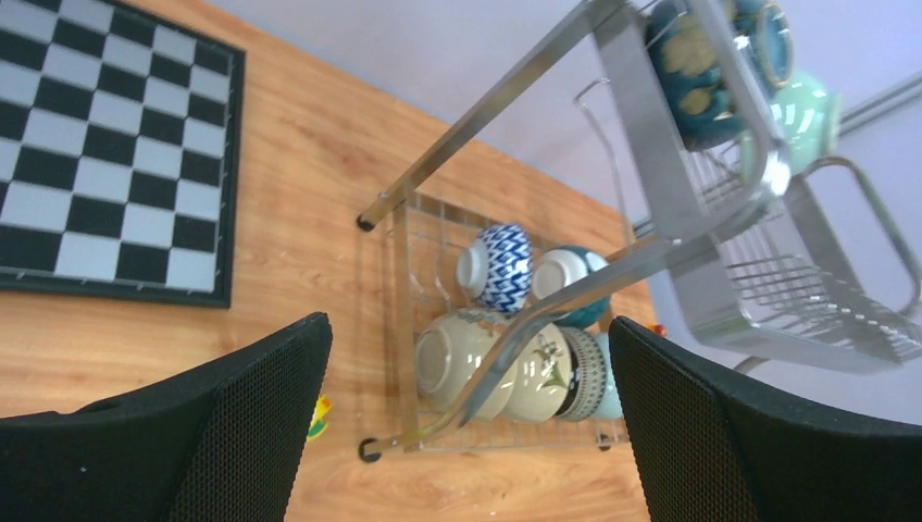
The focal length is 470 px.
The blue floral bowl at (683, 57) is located 0.28 metres from the end effector's fingertips.
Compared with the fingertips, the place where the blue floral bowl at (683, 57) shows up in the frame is higher.
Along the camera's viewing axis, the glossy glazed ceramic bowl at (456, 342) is 0.43 metres out.
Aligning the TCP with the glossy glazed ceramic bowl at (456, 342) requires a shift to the left.
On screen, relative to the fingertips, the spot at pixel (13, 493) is lower.
